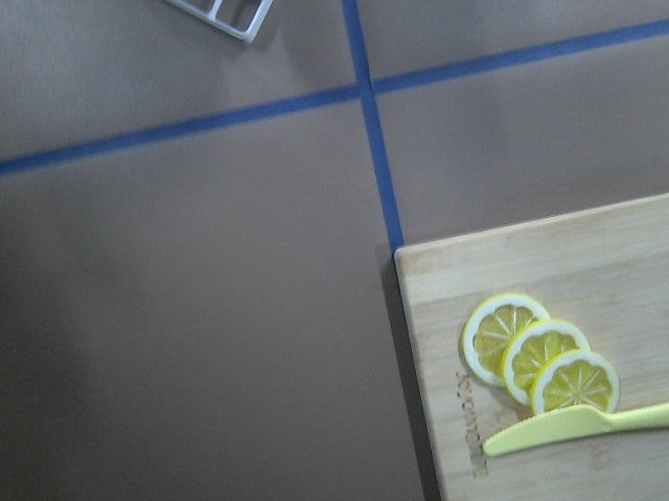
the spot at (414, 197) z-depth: 32 centimeters
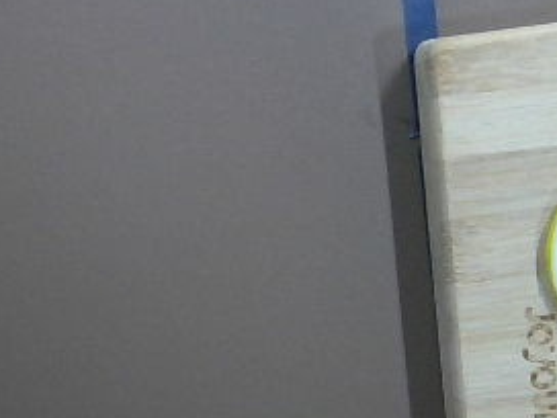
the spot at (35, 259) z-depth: 30 centimeters
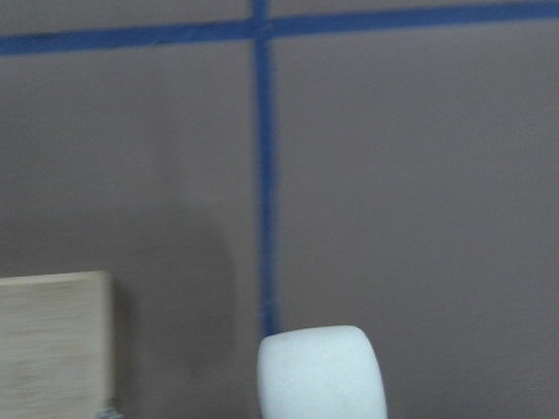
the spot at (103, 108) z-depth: 24 centimeters
